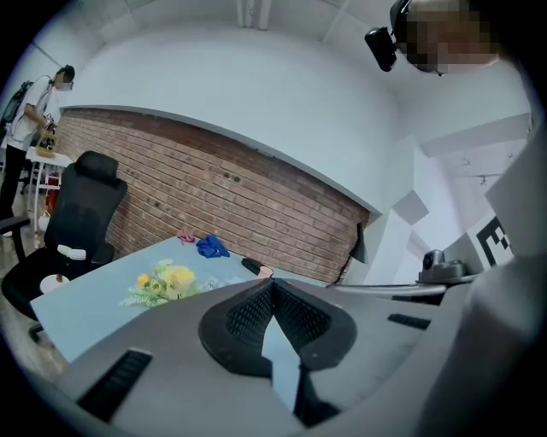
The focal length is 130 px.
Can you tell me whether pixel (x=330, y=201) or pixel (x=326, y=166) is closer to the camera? Pixel (x=326, y=166)
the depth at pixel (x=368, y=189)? 78.5 cm
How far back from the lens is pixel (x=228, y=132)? 65.5 cm
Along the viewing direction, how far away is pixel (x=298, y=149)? 69.1 cm
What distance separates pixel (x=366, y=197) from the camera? 78.2 cm
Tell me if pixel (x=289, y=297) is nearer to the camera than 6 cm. No
